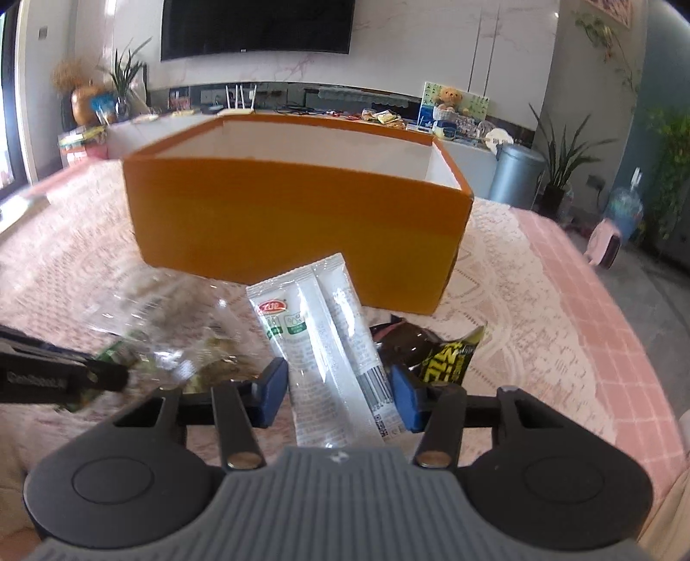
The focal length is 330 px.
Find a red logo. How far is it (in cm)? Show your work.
Position in the image: (274, 306)
Edge pixels: (258, 307), (286, 305)
Apparent span = √((286 − 258)² + (307 − 305)²) = 28 px
Real span ≈ 1.5 cm
Depth = focal length × real span ÷ apparent span = 330 × 1.5 ÷ 28 = 17.7 cm
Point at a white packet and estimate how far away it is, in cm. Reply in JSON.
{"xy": [331, 273], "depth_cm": 16.7}
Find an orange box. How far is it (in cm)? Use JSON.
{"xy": [248, 199], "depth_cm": 22.8}
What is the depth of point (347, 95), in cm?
162.0
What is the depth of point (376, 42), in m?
1.375
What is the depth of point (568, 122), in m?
1.436
